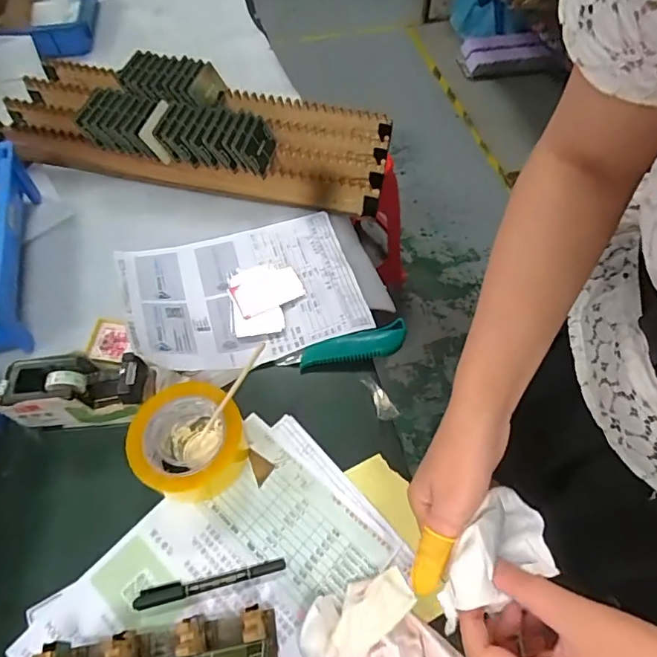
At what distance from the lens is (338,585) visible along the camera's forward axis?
18.37 inches

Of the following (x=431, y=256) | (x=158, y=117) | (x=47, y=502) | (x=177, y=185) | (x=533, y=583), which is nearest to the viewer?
(x=533, y=583)

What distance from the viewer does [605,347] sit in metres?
0.399

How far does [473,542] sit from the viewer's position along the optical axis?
0.312 metres

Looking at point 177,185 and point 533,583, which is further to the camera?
point 177,185

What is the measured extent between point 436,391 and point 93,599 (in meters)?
1.009

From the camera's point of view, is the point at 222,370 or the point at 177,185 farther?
the point at 177,185

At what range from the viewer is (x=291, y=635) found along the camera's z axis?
446mm

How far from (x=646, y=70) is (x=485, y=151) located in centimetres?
171.5

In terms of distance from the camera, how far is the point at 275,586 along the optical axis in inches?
18.37

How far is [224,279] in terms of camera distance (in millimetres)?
656

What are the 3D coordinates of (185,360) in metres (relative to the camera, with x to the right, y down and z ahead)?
(-0.160, 0.035, 0.554)

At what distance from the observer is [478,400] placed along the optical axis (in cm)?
33.3

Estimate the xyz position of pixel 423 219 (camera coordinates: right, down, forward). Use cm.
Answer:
(32.4, -37.3, 164.9)

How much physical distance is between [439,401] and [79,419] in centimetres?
97.7

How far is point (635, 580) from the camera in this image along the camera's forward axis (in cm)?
52.8

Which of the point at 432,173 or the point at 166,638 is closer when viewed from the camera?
the point at 166,638

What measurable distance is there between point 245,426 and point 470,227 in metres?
1.304

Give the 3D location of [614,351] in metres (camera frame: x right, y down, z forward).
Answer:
(0.229, 0.018, 0.385)

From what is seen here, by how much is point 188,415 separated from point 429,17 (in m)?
2.388

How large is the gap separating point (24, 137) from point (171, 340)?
0.400 m

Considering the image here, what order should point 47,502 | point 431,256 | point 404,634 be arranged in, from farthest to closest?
point 431,256, point 47,502, point 404,634

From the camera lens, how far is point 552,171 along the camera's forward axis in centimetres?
32.8
